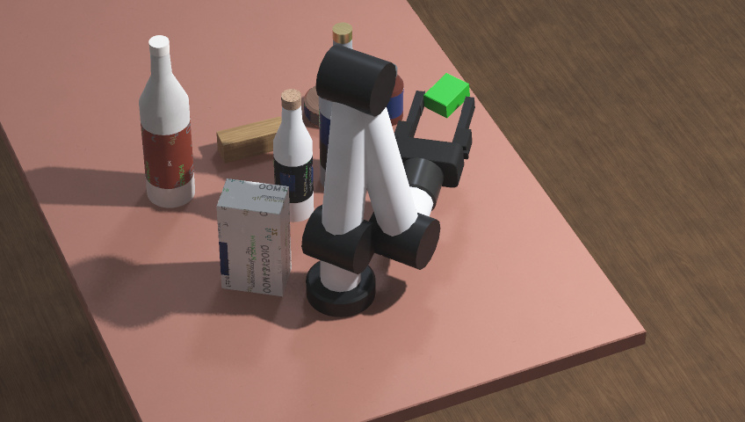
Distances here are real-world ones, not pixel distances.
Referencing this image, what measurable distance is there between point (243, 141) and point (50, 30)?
1.577ft

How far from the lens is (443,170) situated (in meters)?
3.385

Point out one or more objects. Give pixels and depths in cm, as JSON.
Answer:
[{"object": "bottle", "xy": [166, 132], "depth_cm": 340.3}, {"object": "box", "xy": [254, 236], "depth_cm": 329.0}]

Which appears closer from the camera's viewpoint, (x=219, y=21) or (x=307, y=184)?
(x=307, y=184)

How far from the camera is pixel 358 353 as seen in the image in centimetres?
327.7

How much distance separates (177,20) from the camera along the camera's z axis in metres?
3.858

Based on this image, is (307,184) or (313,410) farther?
(307,184)

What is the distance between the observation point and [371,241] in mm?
3285

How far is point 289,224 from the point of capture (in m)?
3.341

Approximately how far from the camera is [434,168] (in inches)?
132.59

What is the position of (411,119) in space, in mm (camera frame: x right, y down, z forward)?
(60, -142, 3459)

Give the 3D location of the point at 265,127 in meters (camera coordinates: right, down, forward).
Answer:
(-0.171, -0.133, 3.592)

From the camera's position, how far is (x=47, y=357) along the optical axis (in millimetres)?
4261

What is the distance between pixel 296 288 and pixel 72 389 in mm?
963

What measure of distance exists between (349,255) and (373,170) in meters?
0.132

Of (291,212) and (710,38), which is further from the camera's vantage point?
(710,38)

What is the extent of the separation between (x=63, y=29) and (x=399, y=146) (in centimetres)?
75.0

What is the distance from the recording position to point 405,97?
3.707 meters
